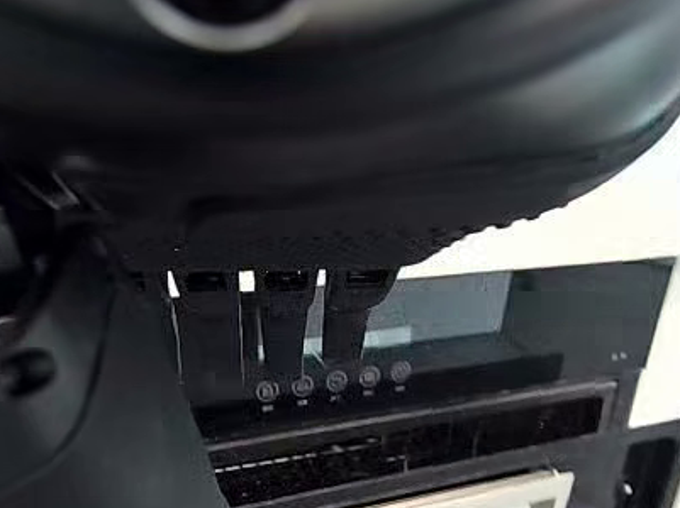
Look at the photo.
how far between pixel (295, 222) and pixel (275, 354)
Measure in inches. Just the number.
4.0

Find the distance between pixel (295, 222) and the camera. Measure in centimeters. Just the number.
7.5

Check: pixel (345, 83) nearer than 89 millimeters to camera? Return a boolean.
true

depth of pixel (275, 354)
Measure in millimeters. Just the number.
167

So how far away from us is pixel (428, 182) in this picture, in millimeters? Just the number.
67

